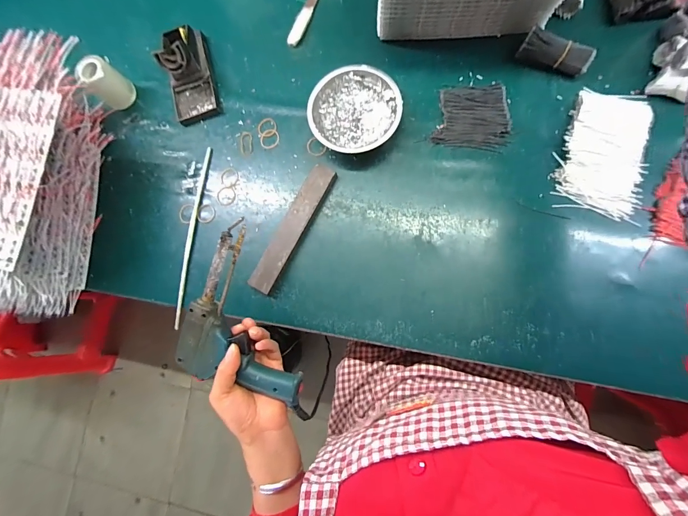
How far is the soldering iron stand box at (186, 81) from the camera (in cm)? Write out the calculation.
Opposite edges: (172, 29), (206, 118)
Physical span ≈ 14.8 cm
Span in the image = √((206 − 172)² + (118 − 29)²) = 95 px
Focal length ≈ 320 px
Depth = focal length × physical span ÷ span in the image = 320 × 14.8 ÷ 95 = 49.9 cm
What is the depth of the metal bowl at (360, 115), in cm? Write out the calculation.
Opposite edges: (306, 109), (402, 109)
Physical span ≈ 13.8 cm
Span in the image = 402 − 306 = 96 px
Depth = focal length × physical span ÷ span in the image = 320 × 13.8 ÷ 96 = 46.0 cm
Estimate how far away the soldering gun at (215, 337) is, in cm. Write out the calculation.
Opposite edges: (224, 230), (293, 409)
Physical span ≈ 21.8 cm
Span in the image = √((293 − 224)² + (409 − 230)²) = 192 px
Depth = focal length × physical span ÷ span in the image = 320 × 21.8 ÷ 192 = 36.3 cm
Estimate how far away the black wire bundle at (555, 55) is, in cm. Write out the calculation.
Opposite edges: (521, 43), (588, 67)
Physical span ≈ 9.6 cm
Span in the image = √((588 − 521)² + (67 − 43)²) = 71 px
Depth = focal length × physical span ÷ span in the image = 320 × 9.6 ÷ 71 = 43.3 cm
